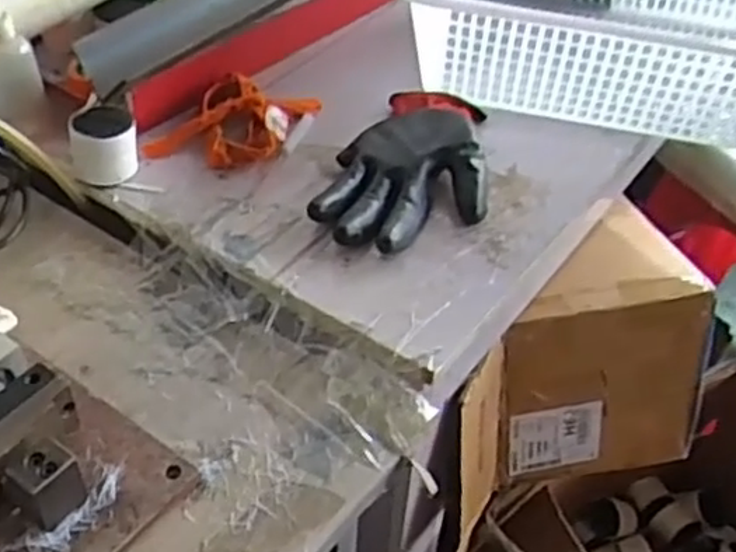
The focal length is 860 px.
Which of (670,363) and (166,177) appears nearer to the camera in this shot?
(166,177)

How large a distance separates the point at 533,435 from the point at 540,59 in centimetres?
36.0

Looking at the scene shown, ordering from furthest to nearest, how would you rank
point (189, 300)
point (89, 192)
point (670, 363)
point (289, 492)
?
point (670, 363)
point (89, 192)
point (189, 300)
point (289, 492)

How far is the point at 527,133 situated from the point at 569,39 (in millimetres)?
96

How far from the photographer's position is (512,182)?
28.06 inches

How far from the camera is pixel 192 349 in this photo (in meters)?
0.58

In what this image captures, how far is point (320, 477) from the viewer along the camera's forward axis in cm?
51.5

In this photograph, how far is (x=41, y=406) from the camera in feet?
1.58

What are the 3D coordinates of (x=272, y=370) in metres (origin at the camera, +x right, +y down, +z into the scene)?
(-0.063, 0.063, 0.570)

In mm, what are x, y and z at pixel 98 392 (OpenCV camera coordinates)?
(-177, 77, 558)

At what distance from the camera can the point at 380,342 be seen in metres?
0.57

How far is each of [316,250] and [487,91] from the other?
23.5 centimetres

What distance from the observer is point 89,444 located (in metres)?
0.51

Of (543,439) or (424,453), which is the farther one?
(543,439)

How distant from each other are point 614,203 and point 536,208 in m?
0.27

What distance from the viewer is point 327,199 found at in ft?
2.13

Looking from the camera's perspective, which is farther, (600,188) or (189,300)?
(600,188)

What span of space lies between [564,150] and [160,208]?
0.34m

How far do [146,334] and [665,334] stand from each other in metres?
0.49

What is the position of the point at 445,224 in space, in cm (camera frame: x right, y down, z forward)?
(5.9, -3.9, 66.9)

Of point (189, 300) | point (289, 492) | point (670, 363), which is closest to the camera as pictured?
point (289, 492)

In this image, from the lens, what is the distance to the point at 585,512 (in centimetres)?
120.7

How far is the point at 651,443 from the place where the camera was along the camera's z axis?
909 mm
